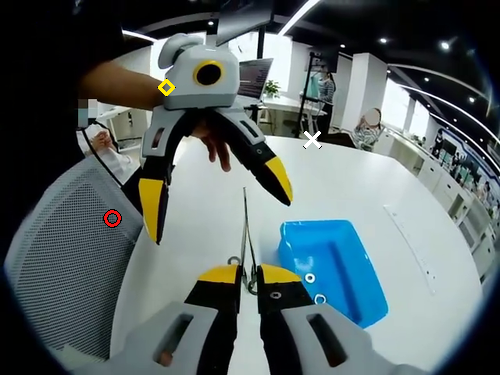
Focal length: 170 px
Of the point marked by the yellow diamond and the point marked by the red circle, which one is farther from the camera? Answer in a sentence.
In this photo, of the point marked by the red circle and the point marked by the yellow diamond, the more distant one is the point marked by the red circle.
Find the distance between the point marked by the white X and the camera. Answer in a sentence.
Relative to the camera, the point marked by the white X sits at a depth of 2.192 metres.
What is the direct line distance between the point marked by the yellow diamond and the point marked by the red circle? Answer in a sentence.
The distance of the point marked by the yellow diamond from the point marked by the red circle is about 0.222 metres.
